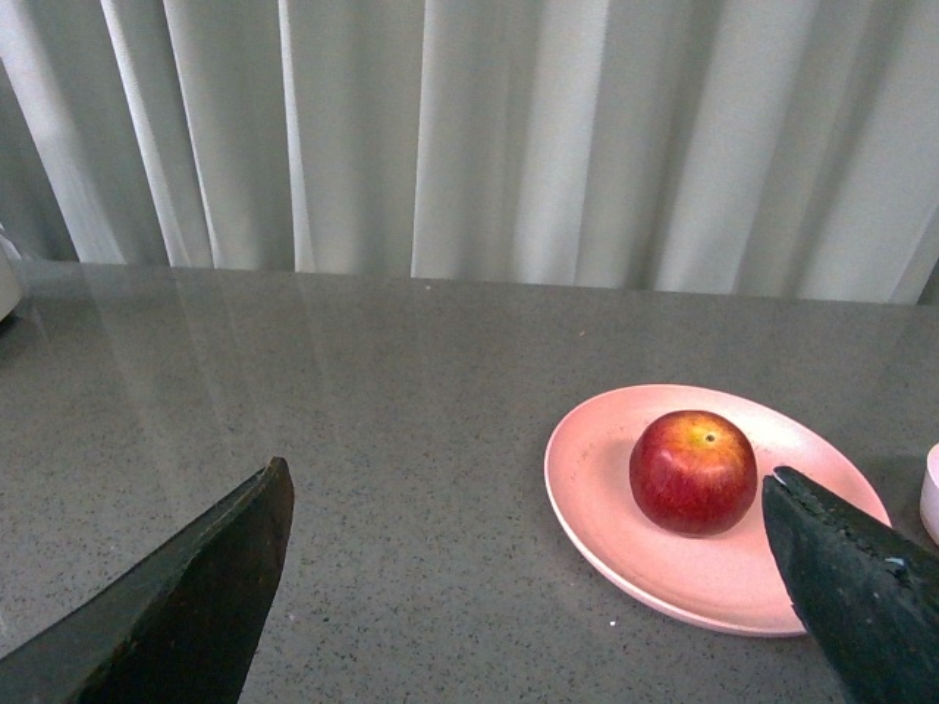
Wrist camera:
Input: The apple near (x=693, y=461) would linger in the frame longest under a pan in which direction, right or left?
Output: right
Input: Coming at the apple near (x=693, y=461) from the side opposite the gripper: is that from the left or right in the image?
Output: right
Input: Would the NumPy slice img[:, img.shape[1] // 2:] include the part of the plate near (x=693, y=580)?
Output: yes
